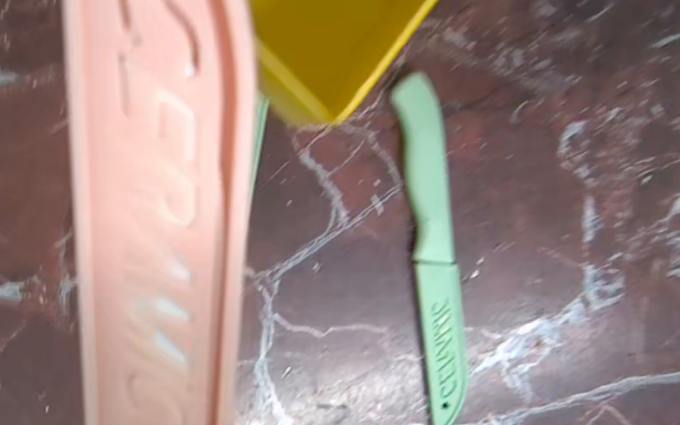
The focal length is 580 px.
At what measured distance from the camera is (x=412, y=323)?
0.324 meters

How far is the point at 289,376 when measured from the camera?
31.1 cm

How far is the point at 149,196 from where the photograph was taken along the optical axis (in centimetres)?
6.3

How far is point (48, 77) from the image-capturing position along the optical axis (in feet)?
0.891

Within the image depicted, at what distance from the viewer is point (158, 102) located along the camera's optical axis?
0.197 feet

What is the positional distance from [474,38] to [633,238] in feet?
0.402

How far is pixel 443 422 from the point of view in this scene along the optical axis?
328 millimetres

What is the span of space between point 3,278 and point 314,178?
17.1 centimetres

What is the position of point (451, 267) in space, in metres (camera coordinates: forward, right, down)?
(0.319, 0.050, 0.026)

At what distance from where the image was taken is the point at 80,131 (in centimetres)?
5.8

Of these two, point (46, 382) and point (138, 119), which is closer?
point (138, 119)

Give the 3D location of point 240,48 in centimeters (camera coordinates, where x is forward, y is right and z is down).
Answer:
(6.2, -1.1, -1.6)

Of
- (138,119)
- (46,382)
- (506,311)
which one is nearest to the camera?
(138,119)

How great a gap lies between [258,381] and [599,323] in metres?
0.173

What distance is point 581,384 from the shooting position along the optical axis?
1.139 ft

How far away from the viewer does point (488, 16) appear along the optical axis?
12.65 inches

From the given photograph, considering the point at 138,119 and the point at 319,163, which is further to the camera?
the point at 319,163

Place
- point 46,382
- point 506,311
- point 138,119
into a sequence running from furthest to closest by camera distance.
1. point 506,311
2. point 46,382
3. point 138,119

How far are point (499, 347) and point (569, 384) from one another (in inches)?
1.59

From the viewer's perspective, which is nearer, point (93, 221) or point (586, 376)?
point (93, 221)

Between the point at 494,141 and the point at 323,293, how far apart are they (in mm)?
108

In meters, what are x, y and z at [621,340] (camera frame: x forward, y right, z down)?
(0.350, 0.134, 0.063)

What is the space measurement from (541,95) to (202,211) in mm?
289
